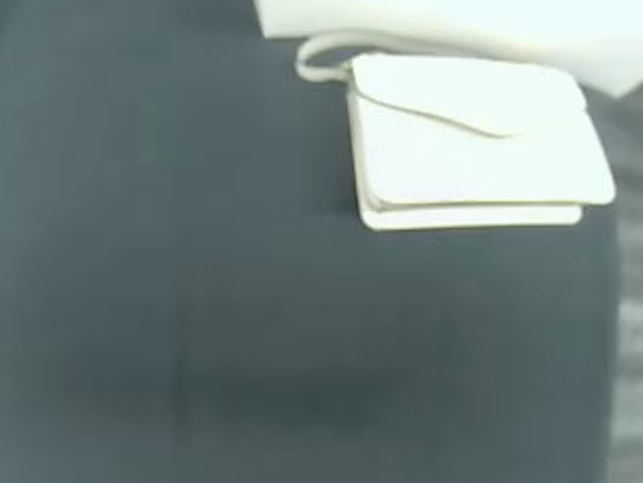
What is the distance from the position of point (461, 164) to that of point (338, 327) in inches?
5.86

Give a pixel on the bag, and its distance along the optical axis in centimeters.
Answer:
[471,143], 28.4 centimeters

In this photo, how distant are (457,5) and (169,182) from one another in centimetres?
28.8

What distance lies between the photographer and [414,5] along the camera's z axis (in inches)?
12.93

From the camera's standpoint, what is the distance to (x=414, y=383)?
30.5cm

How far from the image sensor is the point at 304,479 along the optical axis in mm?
287

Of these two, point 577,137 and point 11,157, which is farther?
point 11,157

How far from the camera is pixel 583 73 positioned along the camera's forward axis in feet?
1.199

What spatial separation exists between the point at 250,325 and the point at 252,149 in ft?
0.471

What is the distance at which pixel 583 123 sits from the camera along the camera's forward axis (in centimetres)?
29.5

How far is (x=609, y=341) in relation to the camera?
0.314 meters

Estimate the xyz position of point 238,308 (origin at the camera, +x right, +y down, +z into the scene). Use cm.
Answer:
(-6.3, 5.0, 31.8)

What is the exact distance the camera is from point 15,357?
307 millimetres

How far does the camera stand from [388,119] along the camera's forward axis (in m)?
0.287

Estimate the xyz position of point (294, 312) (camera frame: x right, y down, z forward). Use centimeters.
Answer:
(-2.0, 5.3, 31.7)

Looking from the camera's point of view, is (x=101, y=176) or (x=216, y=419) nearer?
(x=216, y=419)

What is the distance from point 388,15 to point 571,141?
189 mm
